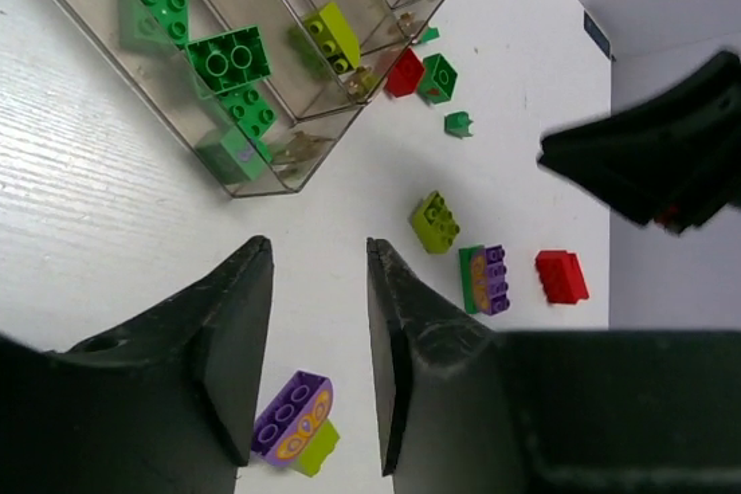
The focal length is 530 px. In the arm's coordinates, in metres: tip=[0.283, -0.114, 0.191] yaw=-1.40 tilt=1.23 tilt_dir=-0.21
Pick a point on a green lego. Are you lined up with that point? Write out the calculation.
Green lego: at (438, 81)
Going straight down, the gripper lands at: (83, 264)
Offset right in the image ≈ 0.280 m
Offset up in the image ≈ 0.173 m
Image right, in the arm's axes = (cos(yaw), sin(yaw)) = (cos(-1.40), sin(-1.40)) = (0.170, -0.985)
Image up, in the arm's axes = (-sin(yaw), cos(yaw)) = (0.985, 0.170)
Move = offset right · image right + offset up · image up = 0.280 · (0.170, -0.985) + 0.173 · (0.985, 0.170) = (0.218, -0.246) m
New position = tip + move = (0.283, -0.114) + (0.218, -0.246) = (0.501, -0.360) m
Length of the move = √(0.218² + (-0.246)²) = 0.329 m
Lined up (within 0.02 m)? 0.329 ≥ 0.02, so no
